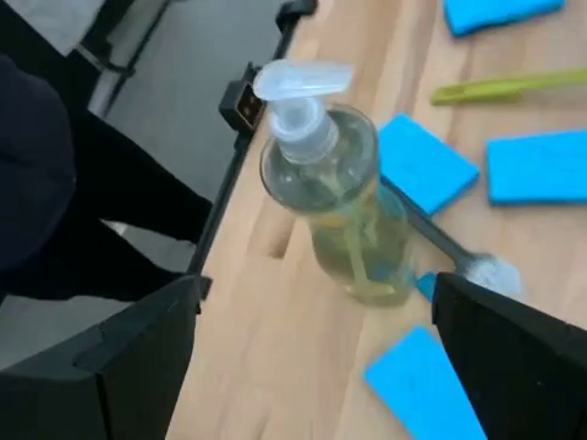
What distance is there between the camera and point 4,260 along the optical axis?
1.720ft

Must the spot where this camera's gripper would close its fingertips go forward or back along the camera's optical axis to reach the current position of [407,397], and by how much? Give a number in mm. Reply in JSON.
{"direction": "forward", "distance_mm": 190}

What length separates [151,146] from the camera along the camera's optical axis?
191.0 centimetres

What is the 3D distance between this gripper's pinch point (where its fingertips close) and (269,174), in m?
0.102

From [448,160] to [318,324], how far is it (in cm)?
19.3

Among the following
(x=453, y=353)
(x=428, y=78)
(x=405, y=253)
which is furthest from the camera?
(x=428, y=78)

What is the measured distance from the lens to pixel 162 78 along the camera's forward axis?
211.9cm

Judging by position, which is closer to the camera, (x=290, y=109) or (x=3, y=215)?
(x=290, y=109)

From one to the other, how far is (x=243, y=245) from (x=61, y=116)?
0.374 m

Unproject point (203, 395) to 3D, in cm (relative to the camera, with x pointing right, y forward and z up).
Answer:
(-8.7, 37.4, -16.9)

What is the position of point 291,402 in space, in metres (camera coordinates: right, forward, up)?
(-0.002, 0.343, -0.160)

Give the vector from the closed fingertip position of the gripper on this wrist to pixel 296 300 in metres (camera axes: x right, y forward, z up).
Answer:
(-0.003, 0.273, -0.058)

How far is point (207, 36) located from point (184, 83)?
13.01 inches

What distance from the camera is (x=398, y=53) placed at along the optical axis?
46.6cm

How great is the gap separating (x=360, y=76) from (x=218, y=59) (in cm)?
173.3

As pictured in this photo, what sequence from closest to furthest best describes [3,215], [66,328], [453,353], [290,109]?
[453,353]
[290,109]
[3,215]
[66,328]

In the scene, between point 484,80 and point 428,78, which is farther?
point 428,78

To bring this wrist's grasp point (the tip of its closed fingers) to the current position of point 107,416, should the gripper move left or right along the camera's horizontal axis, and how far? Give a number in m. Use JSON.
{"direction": "left", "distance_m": 0.034}

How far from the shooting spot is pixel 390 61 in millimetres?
465

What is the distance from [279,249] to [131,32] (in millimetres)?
2550

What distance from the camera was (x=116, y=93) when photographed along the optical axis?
2.228 metres

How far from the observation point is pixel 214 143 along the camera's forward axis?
1755 millimetres

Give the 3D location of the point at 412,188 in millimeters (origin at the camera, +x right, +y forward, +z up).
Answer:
(110, 371, 29)

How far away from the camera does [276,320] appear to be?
0.380 m

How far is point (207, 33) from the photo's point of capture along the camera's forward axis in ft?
7.046

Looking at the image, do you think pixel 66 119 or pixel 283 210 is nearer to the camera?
pixel 283 210

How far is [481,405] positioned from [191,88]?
2106 millimetres
